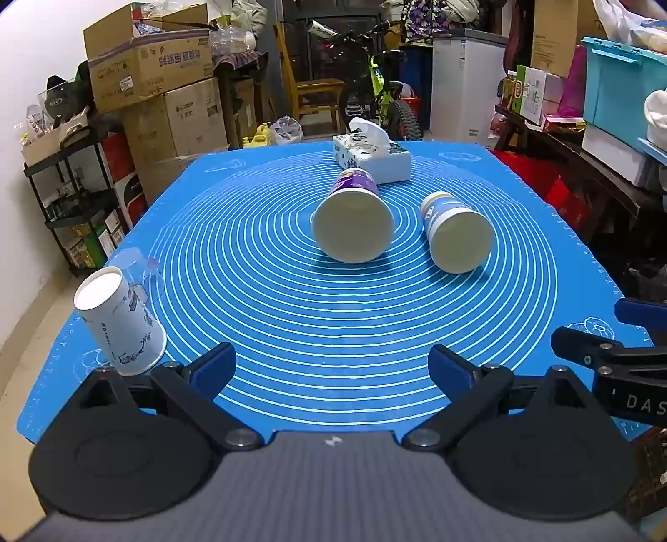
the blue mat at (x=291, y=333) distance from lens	257 mm.
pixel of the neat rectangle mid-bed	Not in view.
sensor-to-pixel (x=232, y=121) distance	1290 mm.
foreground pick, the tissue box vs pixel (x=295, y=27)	The tissue box.
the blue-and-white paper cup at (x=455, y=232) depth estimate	277 mm.
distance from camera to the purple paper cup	292 mm.
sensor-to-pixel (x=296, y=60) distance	2367 mm.
